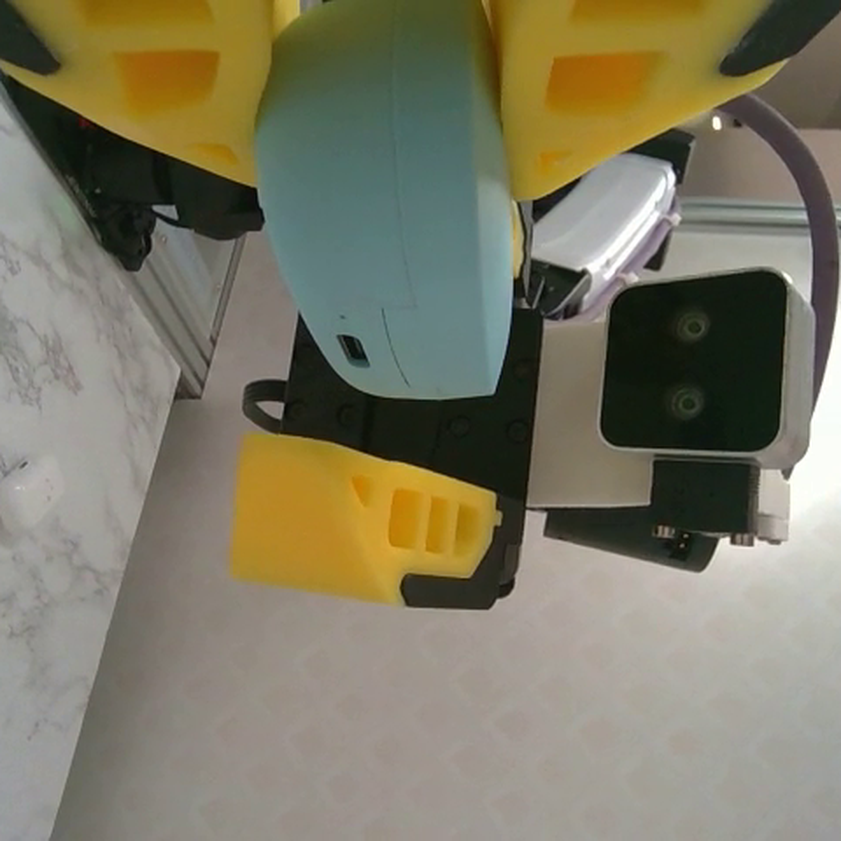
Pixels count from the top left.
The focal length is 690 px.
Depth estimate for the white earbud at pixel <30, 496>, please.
48 centimetres
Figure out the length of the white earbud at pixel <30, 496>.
5 centimetres
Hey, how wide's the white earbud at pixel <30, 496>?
4 centimetres
